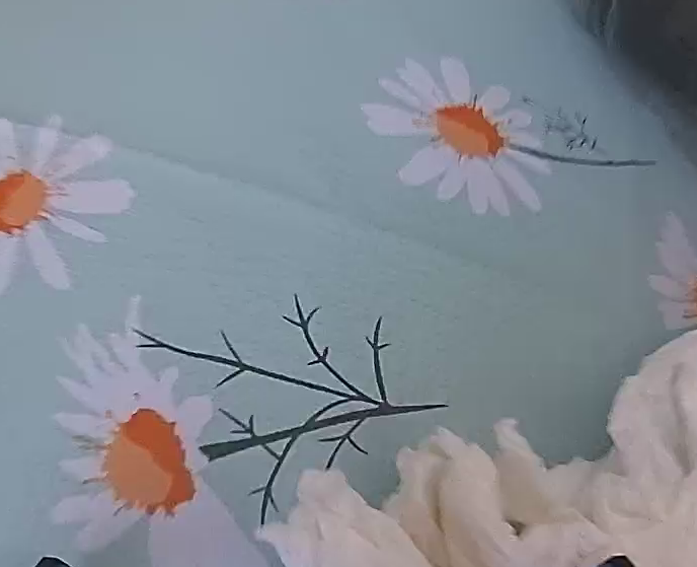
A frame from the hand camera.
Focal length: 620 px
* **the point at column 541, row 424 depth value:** 0.150 m.
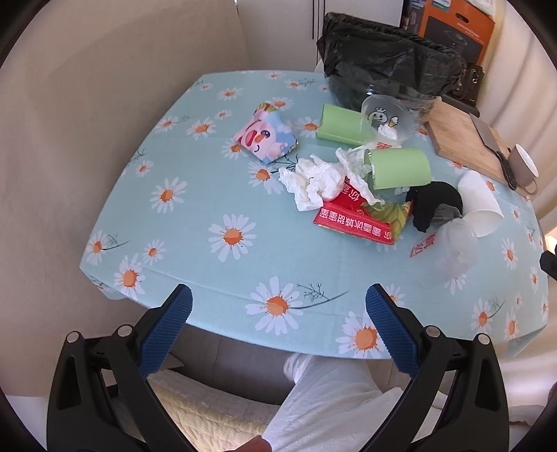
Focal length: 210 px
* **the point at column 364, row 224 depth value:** 0.224 m.
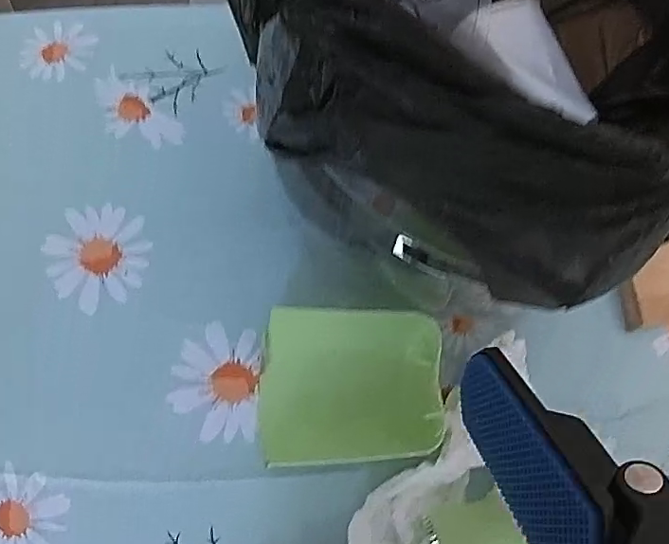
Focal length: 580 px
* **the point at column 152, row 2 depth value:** 1.292 m.
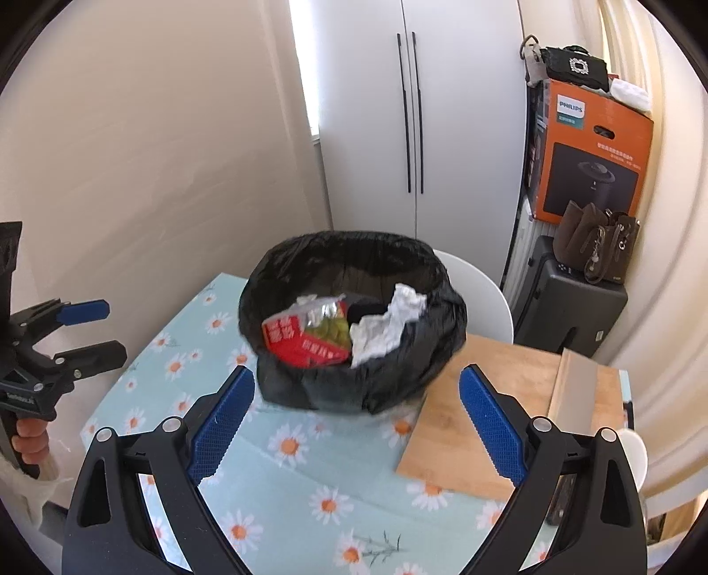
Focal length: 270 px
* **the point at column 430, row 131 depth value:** 1.001 m.
